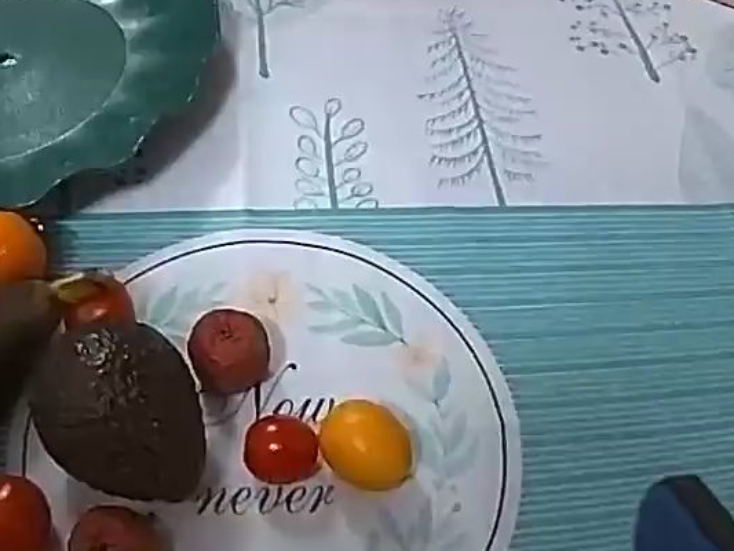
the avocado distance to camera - 28.2 centimetres
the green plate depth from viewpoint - 44.1 centimetres
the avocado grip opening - 6.0 centimetres
